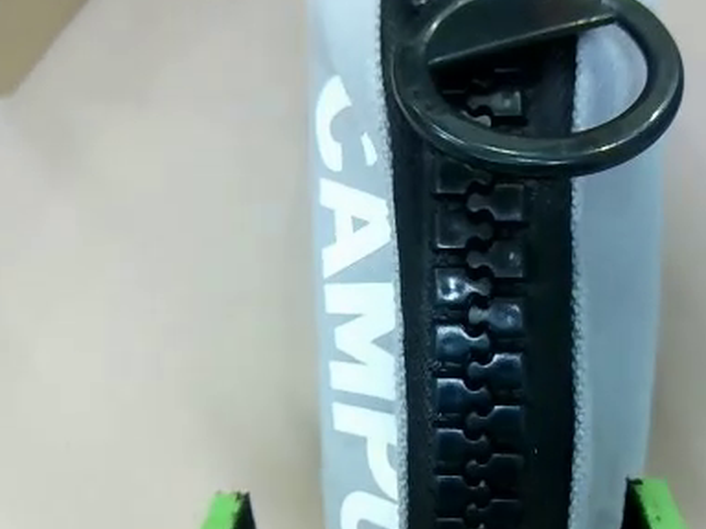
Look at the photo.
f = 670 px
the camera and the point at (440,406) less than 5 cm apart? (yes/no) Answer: no
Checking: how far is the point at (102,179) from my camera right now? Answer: approximately 20.7 cm
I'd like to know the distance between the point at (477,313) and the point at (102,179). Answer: approximately 14.9 cm
